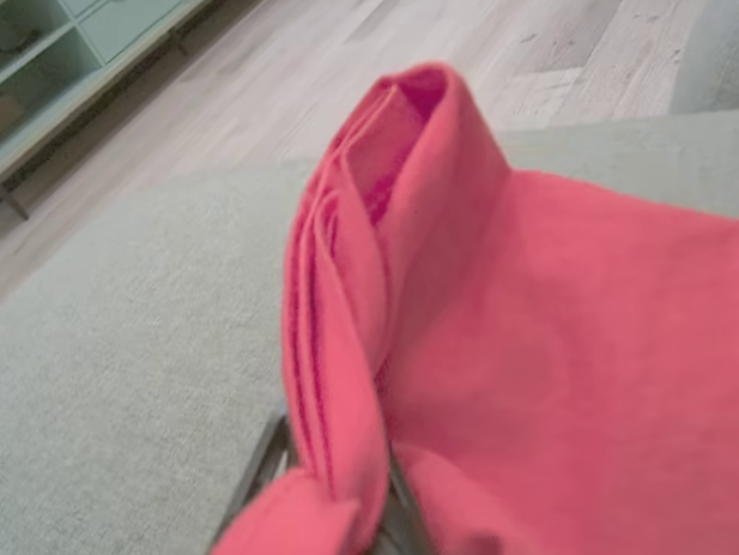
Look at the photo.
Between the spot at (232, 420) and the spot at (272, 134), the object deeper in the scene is the spot at (272, 134).
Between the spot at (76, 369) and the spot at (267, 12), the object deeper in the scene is the spot at (267, 12).
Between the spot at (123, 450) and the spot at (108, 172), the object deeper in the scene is the spot at (108, 172).
